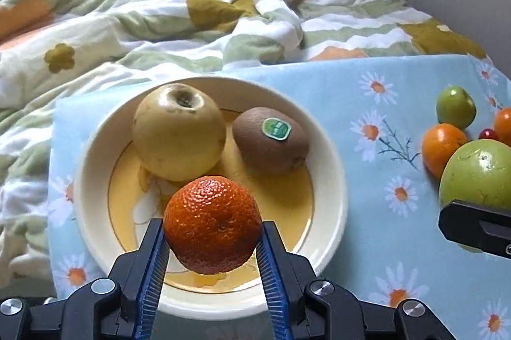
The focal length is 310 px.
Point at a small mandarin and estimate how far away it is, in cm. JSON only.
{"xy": [212, 224], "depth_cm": 10.0}
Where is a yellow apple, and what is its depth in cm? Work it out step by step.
Pixel: (178, 130)
Edges: (138, 160), (218, 107)
Size in the image = sqrt((218 - 138)^2 + (160 - 107)^2) = 96 px
Actual size: about 6.8 cm
Distance = focal length * actual size / size in the image = 310 * 6.8 / 96 = 22.0 cm
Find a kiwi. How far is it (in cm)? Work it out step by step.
Pixel: (270, 141)
Edges: (260, 106), (284, 173)
Size in the image = sqrt((284 - 260)^2 + (173 - 106)^2) = 71 px
Actual size: about 5.6 cm
Distance = focal length * actual size / size in the image = 310 * 5.6 / 71 = 24.5 cm
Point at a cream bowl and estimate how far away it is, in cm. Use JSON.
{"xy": [333, 163], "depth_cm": 22.8}
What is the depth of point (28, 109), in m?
0.539
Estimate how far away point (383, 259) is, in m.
0.217
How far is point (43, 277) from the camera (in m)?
0.396
